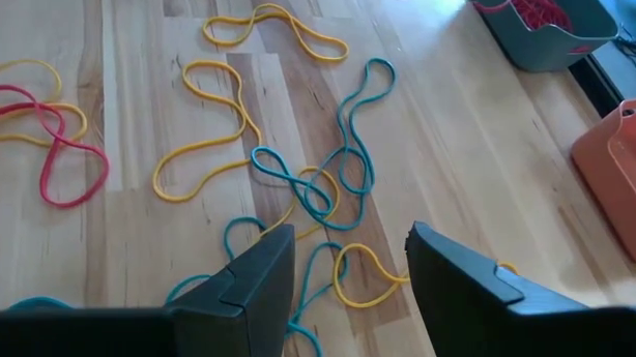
The point at x=217, y=121 from the point at x=71, y=263, distance? Answer in centimeters. Round it.
=> 12 cm
Please tell me the depth of the point at x=71, y=263 as seen from the camera. Answer in centimeters. Round it.
=> 18 cm
Check which of the point at x=217, y=121 and the point at x=541, y=87 is farther from the camera.
=> The point at x=541, y=87
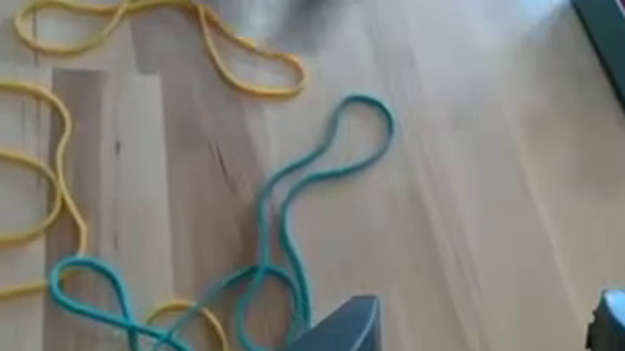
The point at x=597, y=43 from the point at x=270, y=290, distance? Answer in centimeters. Round it.
=> 28 cm
Please tell me the depth of the point at x=270, y=290 as seen from the camera. Answer in centimeters. Round it.
=> 27 cm
Check which of the point at x=597, y=43 and the point at x=90, y=31 is farther from the camera.
=> The point at x=597, y=43
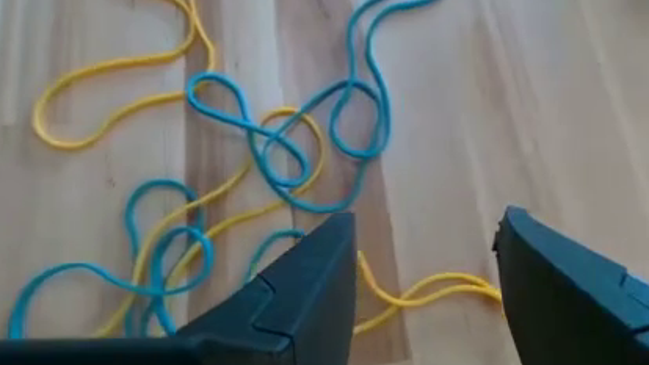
The point at x=637, y=112 from the point at x=171, y=68, distance? Answer in centimeters. Round it.
=> 24 cm
Please tell me the depth of the point at x=171, y=68 as seen from the camera. Answer in centimeters. Round it.
=> 24 cm
Check which of the point at x=577, y=334 and the point at x=475, y=279 is farther from the camera.
=> The point at x=475, y=279
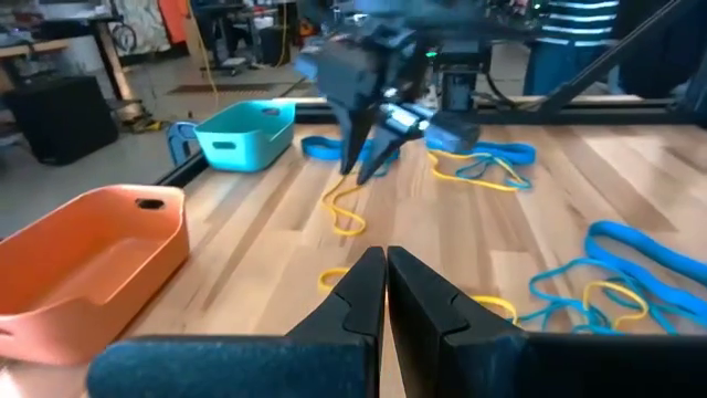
The point at x=191, y=49 from the point at x=246, y=39, distance? Answer in centimeters. Round it.
=> 85 cm
Please tell me the depth of the point at x=191, y=49 as seen from the camera. Answer in centimeters. Round it.
=> 529 cm
Check which of the point at x=633, y=232 and the point at x=246, y=39 is farther from the camera.
=> The point at x=246, y=39
